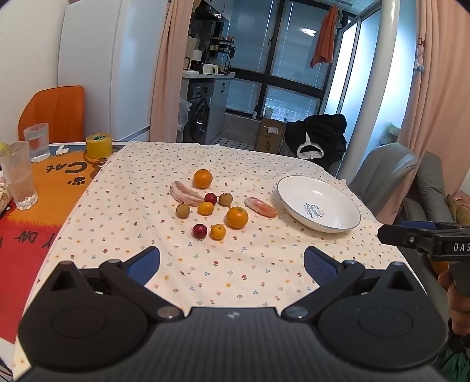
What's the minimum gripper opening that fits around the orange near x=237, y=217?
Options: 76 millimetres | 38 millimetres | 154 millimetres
38 millimetres
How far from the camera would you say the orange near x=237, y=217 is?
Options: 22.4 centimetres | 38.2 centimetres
38.2 centimetres
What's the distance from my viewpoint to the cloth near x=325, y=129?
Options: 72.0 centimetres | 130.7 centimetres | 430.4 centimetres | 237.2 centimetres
130.7 centimetres
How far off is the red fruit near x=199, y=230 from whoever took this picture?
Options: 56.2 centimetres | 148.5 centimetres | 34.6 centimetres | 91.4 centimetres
34.6 centimetres
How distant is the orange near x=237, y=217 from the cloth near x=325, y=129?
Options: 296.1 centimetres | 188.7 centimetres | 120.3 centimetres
120.3 centimetres
